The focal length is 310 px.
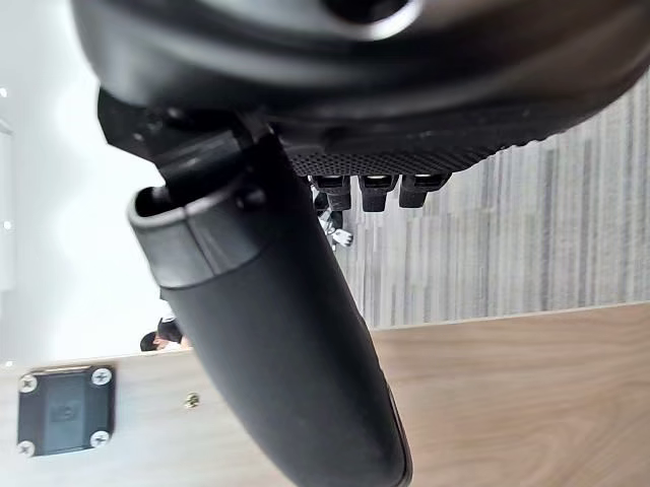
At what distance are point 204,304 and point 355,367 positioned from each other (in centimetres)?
3.5

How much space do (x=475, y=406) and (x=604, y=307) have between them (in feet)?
0.586

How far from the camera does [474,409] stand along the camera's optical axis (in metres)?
0.248

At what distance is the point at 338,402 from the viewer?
0.066m

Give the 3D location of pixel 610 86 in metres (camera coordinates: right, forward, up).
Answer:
(0.046, 0.050, 0.026)

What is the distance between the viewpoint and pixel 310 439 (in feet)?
0.224

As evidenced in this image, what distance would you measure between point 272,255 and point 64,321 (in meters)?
0.269

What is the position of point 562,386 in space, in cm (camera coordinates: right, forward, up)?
(19.4, 25.9, -11.7)

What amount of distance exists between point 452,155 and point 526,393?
0.874 feet

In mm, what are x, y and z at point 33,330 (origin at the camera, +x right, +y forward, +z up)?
(-227, 230, -63)

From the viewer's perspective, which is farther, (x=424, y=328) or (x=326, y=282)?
(x=424, y=328)

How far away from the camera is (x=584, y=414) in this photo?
26.1 centimetres

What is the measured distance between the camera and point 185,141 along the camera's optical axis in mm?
51

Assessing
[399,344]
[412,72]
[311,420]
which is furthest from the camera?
[399,344]

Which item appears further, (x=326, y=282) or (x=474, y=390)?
(x=474, y=390)

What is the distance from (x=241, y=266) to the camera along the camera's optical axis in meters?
0.052

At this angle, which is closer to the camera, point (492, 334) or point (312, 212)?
point (312, 212)

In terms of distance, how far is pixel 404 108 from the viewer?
0.162 ft

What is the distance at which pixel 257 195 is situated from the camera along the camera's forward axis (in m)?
0.052

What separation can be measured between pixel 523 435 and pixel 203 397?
0.257 meters

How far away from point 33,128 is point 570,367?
48.6 cm

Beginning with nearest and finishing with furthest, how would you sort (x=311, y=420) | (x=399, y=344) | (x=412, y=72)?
1. (x=412, y=72)
2. (x=311, y=420)
3. (x=399, y=344)

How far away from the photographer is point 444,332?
0.251 meters
